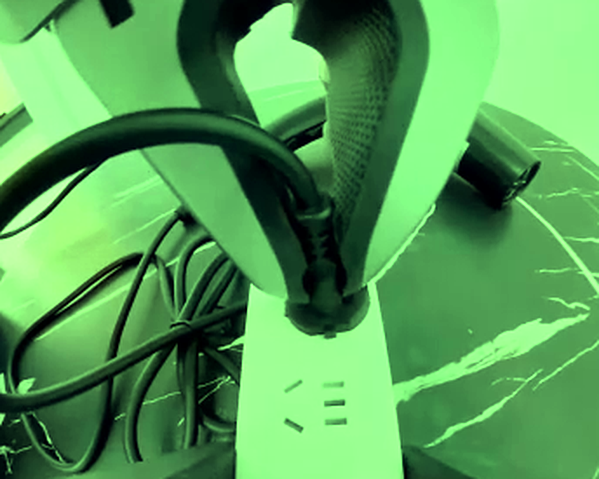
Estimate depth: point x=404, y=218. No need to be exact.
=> Approximately 7 cm
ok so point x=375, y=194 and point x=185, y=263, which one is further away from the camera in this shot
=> Point x=185, y=263
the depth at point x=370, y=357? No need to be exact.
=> Approximately 9 cm
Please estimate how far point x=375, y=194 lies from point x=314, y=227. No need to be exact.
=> Approximately 2 cm
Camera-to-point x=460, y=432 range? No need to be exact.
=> Approximately 8 cm
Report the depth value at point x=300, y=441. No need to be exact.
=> Approximately 7 cm
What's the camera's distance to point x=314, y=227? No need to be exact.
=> Approximately 7 cm
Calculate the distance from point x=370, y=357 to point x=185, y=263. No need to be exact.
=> Approximately 12 cm
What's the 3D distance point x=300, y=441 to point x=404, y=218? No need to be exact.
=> Approximately 8 cm
